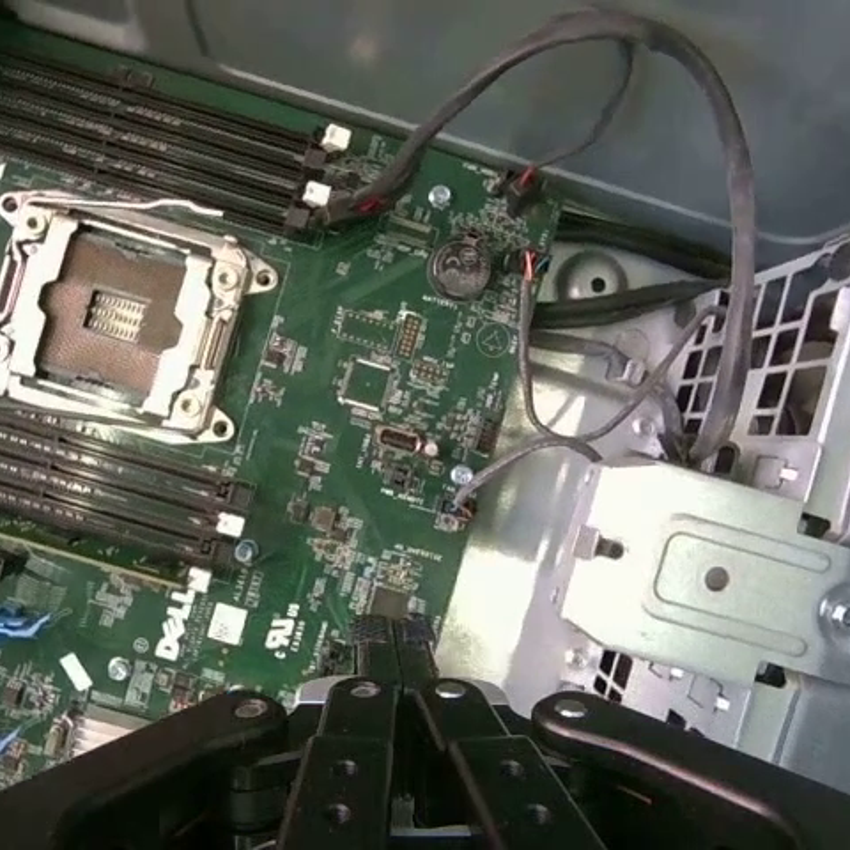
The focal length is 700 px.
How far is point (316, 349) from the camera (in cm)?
25.1
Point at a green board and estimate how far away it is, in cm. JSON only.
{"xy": [351, 349], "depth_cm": 25.2}
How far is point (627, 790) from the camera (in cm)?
9.3
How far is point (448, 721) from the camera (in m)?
0.101
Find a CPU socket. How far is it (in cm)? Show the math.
Position in the image: (115, 301)
Opposite edges: (1, 272), (231, 339)
Apparent span = √((231 − 1)² + (339 − 272)²) = 240 px
Physical span ≈ 8.4 cm
Depth = focal length × physical span / apparent span = 700 × 8.4 / 240 = 24.5 cm
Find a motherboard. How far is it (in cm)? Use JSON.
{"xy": [135, 425], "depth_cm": 24.7}
